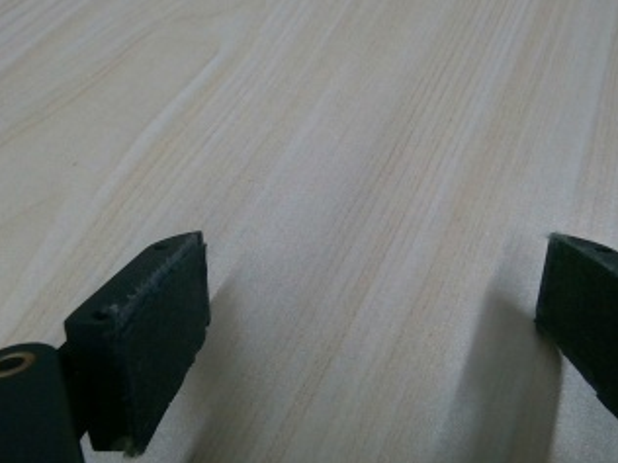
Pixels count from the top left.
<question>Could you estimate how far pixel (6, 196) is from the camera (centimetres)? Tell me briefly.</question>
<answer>From where the picture was taken, pixel (6, 196) is about 12.6 cm away.</answer>
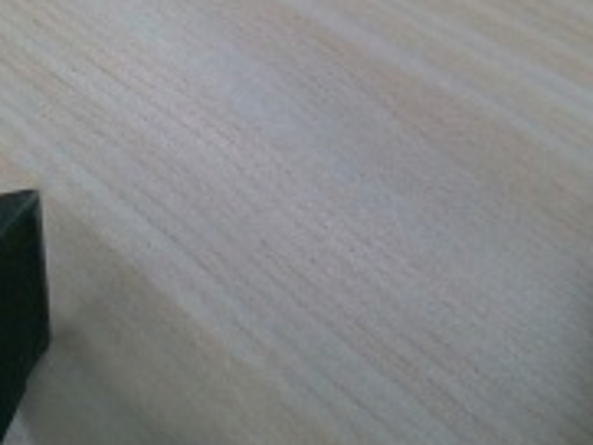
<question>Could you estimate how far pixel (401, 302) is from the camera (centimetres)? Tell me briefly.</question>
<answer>From where the picture was taken, pixel (401, 302) is about 10.6 cm away.</answer>
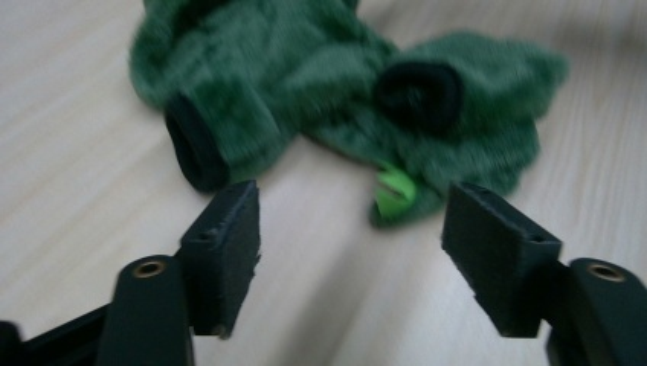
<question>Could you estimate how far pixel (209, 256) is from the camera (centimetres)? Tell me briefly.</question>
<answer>From where the picture was taken, pixel (209, 256) is about 6.7 cm away.</answer>
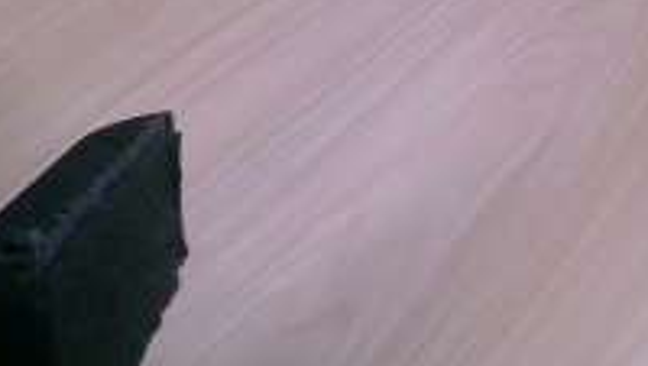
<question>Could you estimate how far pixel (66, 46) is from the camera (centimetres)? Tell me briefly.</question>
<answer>From where the picture was taken, pixel (66, 46) is about 32.2 cm away.</answer>
